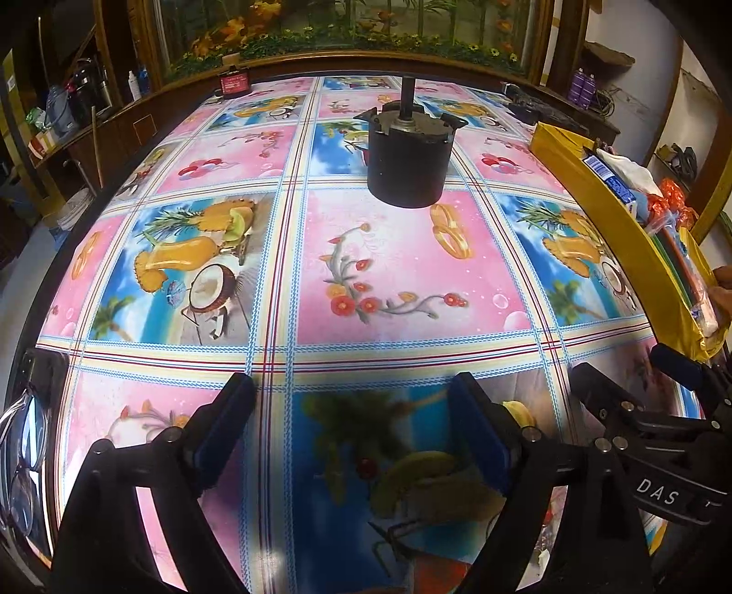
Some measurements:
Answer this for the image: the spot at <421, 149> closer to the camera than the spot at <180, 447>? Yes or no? no
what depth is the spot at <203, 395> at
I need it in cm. 11.5 centimetres
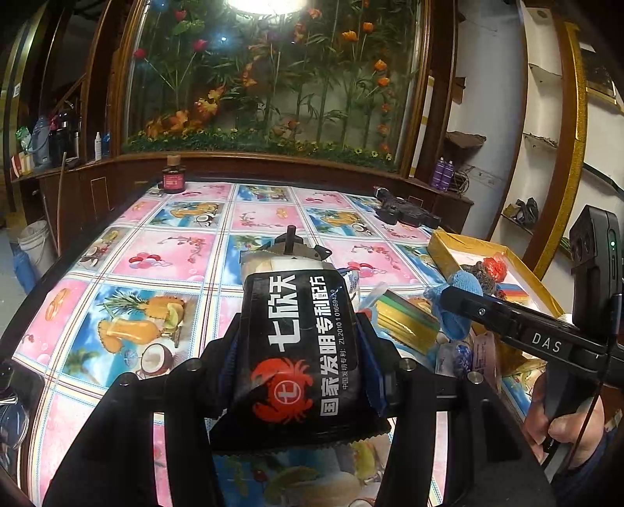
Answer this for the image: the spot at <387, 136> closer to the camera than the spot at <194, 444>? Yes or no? no
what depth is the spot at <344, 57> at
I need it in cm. 103.4 centimetres
